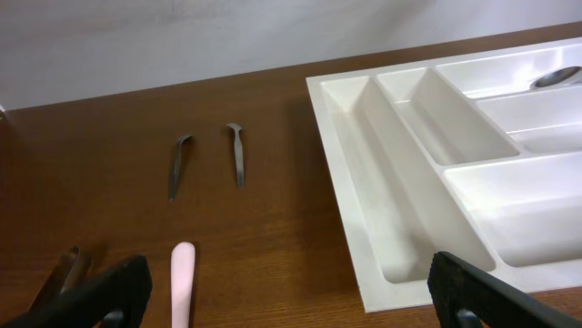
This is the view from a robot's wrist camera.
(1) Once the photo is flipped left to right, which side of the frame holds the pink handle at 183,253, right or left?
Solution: right
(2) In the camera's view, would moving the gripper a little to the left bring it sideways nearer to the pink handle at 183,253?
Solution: yes
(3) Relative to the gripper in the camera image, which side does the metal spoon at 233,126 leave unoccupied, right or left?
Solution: right
